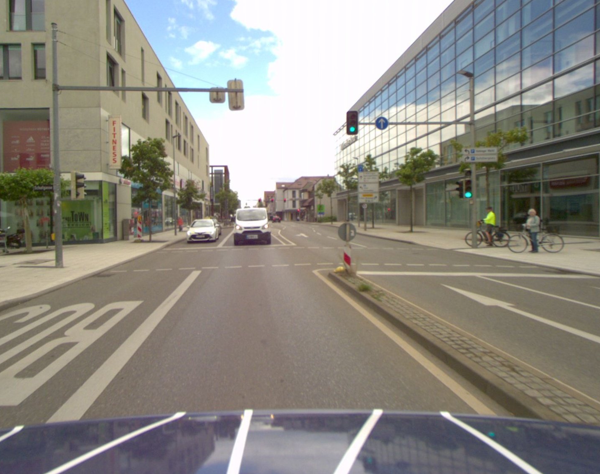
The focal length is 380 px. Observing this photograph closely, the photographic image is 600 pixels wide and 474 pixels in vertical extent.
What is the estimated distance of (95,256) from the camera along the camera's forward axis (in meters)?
15.2

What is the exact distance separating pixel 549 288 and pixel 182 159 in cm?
4235

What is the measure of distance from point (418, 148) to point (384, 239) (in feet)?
31.1

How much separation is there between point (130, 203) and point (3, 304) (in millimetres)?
19697

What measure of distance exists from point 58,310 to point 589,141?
23.7 meters

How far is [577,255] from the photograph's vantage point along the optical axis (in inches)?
611

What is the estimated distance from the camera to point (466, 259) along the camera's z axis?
601 inches

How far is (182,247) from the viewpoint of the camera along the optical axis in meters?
20.3

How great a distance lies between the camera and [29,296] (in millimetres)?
7763

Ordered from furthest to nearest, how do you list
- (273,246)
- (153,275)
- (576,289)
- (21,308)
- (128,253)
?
(273,246) > (128,253) > (153,275) > (576,289) > (21,308)

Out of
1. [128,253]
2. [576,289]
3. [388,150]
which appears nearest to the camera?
[576,289]

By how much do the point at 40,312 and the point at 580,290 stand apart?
1136 cm

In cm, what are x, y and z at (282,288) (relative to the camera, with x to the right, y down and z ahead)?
(-47, 114, 865)

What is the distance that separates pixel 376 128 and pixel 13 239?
19578mm

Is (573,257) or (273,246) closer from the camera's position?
(573,257)

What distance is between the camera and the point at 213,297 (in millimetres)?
7831

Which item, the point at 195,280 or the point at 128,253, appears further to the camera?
the point at 128,253

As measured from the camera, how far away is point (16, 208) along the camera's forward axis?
20.5m

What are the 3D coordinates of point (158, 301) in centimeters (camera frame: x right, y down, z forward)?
(-291, 129, 744)

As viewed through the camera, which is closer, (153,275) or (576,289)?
(576,289)

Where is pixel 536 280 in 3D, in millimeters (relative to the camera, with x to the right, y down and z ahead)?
(5837, 1053, 10689)

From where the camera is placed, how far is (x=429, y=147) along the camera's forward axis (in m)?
36.1

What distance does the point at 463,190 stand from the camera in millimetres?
17878
